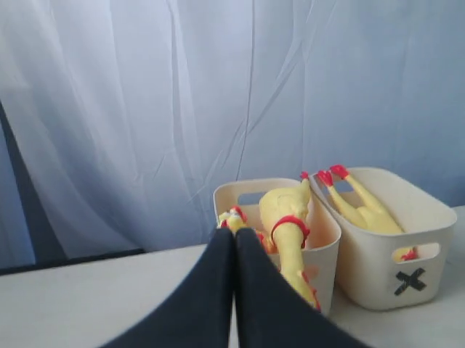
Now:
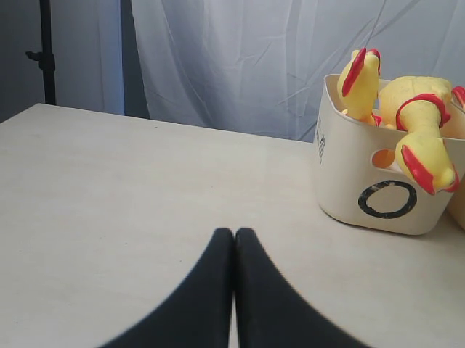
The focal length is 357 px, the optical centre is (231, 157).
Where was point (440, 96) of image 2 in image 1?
[298, 215]
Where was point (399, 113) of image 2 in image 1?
[272, 236]
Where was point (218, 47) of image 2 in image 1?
[115, 168]
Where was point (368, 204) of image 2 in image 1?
hidden
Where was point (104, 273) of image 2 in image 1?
out of view
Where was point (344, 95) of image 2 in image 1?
hidden
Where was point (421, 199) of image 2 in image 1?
hidden
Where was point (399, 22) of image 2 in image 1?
[264, 120]
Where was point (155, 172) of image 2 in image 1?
[75, 335]
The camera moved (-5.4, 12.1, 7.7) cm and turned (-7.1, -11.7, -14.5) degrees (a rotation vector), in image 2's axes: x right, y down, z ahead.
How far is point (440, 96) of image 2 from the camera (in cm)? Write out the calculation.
Match in image 1: (298, 215)
Lens distortion: small
With the camera's turn undone = (298, 215) rotated by (7.1, 11.7, 14.5) degrees = (363, 198)
Disparity in y = 198 - 96 = 102 px
Pixels from centre = 198 - 157 = 41 px
Depth = (focal length * move down - pixels from centre * move ahead) / disparity = (357 * 12.1 - 41 * 7.7) / 102 = (4319.7 - 315.7) / 102 = 4004 / 102 = 39.3 cm
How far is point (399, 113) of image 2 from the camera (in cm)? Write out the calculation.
Match in image 1: (272, 236)
Lens distortion: small
With the camera's turn undone = (272, 236) rotated by (7.1, 11.7, 14.5) degrees = (330, 210)
Disparity in y = 210 - 113 = 97 px
Pixels from centre = 210 - 157 = 53 px
Depth = (focal length * move down - pixels from centre * move ahead) / disparity = (357 * 12.1 - 53 * 7.7) / 97 = (4319.7 - 408.1) / 97 = 3911.6 / 97 = 40.3 cm
